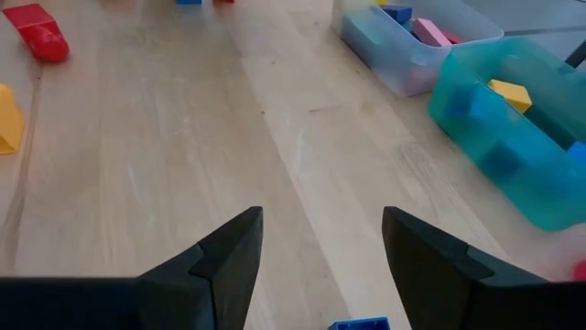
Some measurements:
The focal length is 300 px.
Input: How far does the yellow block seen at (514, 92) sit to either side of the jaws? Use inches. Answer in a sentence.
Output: Taken left-right from the claw, the yellow block seen at (514, 92) is located 8.8 inches right.
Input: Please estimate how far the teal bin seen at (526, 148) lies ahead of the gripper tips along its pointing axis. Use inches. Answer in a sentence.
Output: Projected onto the approach axis, the distance from the fingertips to the teal bin comes to 5.3 inches.
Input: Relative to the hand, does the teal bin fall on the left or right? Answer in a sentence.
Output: To bring the tool in line with the teal bin, nudge it right.
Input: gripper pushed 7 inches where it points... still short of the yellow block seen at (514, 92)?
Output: yep
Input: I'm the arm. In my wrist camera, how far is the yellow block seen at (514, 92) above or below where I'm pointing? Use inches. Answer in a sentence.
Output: Relative to where the jaws point in the wrist view, the yellow block seen at (514, 92) is 0.8 inches up.
